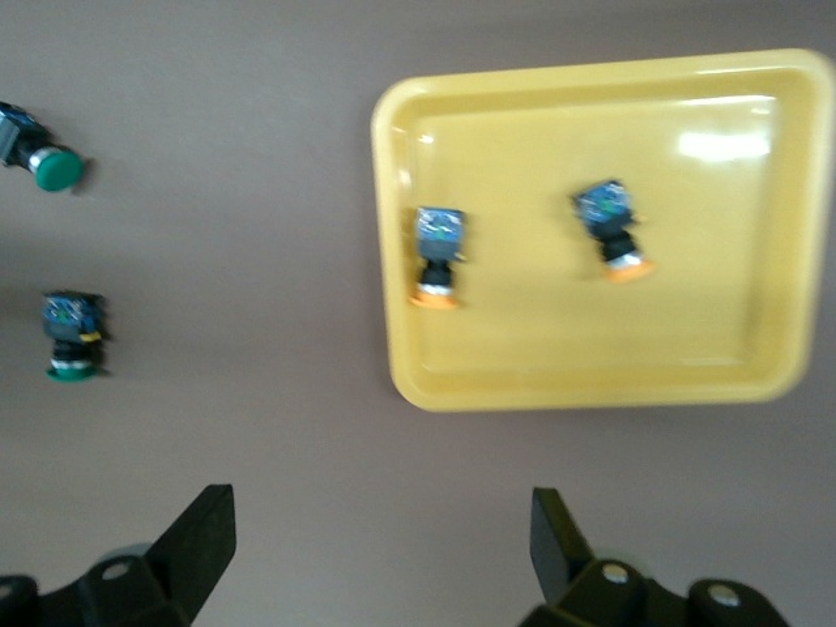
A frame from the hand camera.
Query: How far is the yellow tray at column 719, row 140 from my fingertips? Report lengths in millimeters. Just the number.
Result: 388
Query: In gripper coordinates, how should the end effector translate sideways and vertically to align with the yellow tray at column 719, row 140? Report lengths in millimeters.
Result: right 246; up 169
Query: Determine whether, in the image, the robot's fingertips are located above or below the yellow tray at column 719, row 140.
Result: below
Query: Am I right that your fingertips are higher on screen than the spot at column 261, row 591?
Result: yes
